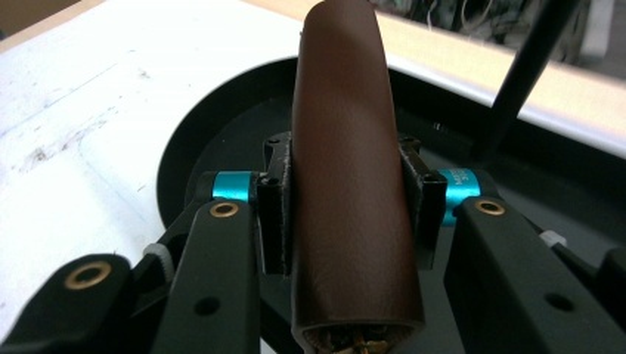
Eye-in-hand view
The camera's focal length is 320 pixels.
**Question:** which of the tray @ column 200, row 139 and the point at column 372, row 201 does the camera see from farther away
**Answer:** The tray @ column 200, row 139

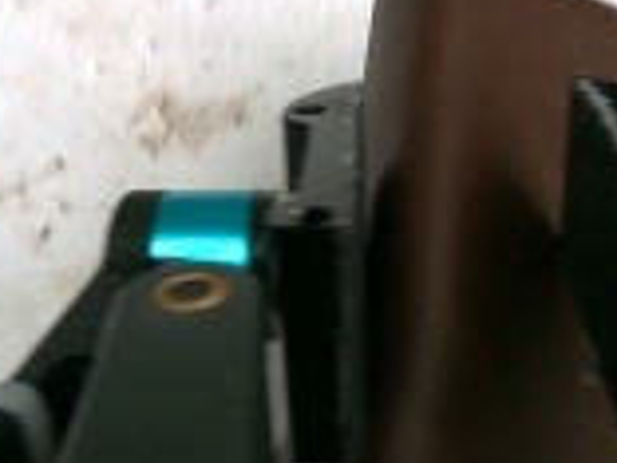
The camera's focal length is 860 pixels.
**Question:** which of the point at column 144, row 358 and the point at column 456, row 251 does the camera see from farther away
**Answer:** The point at column 456, row 251

